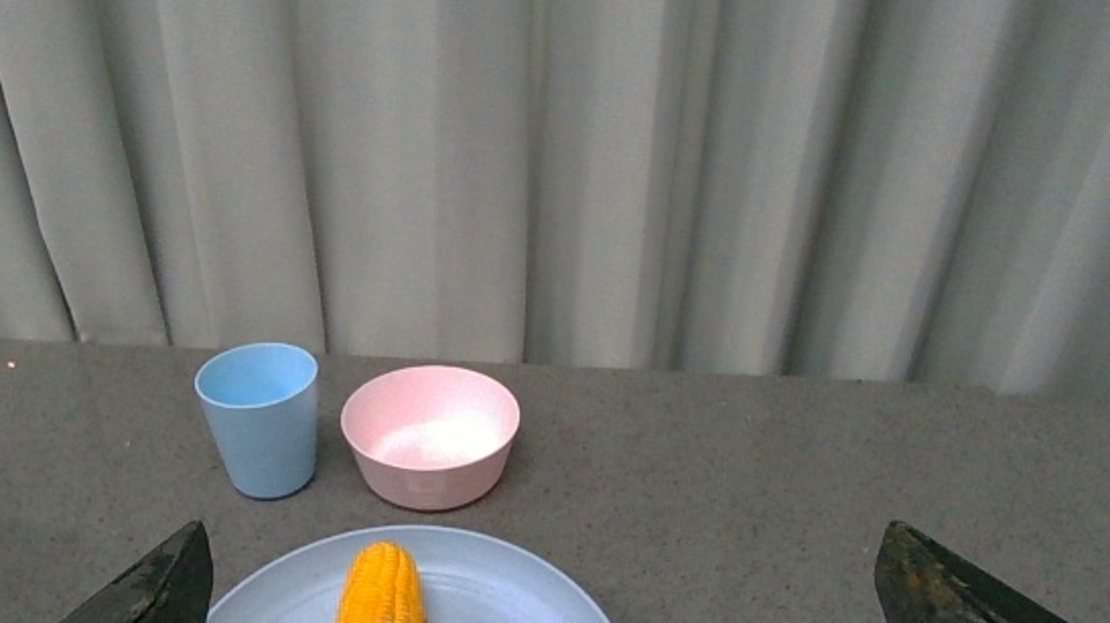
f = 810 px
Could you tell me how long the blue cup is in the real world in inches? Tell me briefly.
Maybe 4.0 in.

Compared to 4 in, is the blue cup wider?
no

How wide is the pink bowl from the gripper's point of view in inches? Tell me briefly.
4.4 in, roughly.

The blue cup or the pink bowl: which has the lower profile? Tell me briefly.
It's the pink bowl.

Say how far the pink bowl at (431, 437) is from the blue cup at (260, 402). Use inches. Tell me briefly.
About 4.8 in apart.

